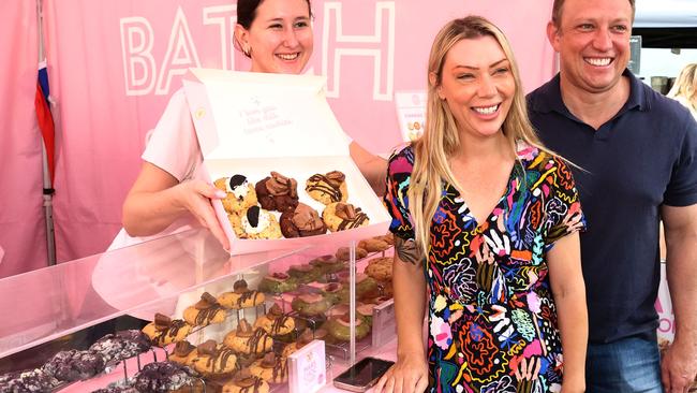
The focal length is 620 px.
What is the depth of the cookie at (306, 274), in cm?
164.5
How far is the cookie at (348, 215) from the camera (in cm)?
149.9
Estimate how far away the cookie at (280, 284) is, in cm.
159.1
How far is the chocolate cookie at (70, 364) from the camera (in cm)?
122.0
